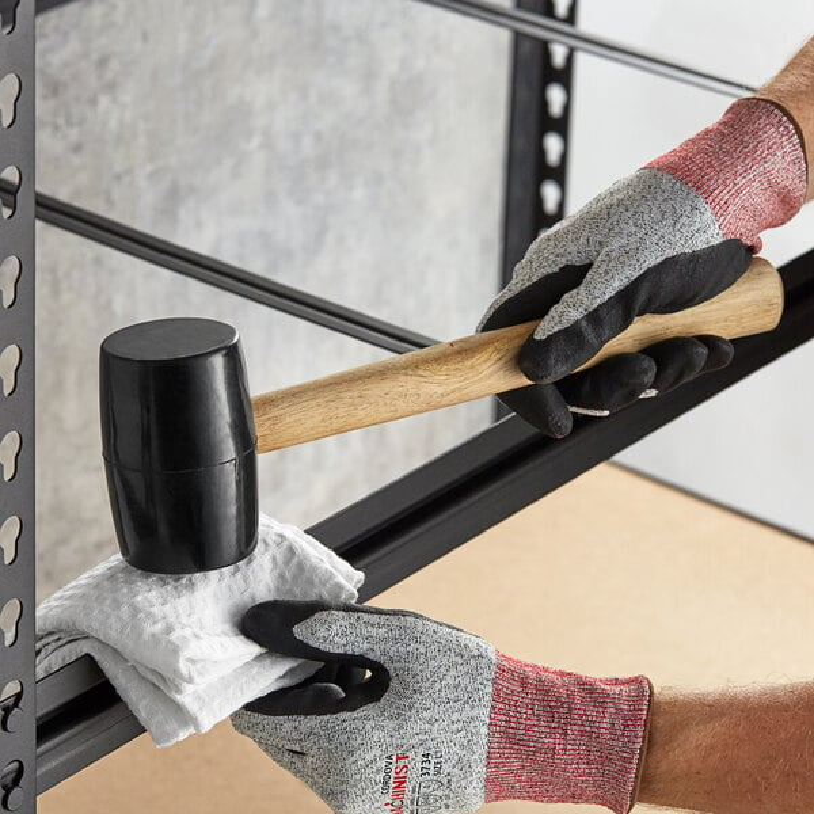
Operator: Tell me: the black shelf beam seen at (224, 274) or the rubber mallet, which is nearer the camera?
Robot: the rubber mallet
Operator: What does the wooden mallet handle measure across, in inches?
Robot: about 1.1 in
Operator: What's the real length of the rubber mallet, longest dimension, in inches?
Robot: about 11.9 in
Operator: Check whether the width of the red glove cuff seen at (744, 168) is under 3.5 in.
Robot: yes
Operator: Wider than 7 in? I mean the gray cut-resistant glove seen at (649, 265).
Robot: no
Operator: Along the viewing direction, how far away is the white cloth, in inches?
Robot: about 39.3 in
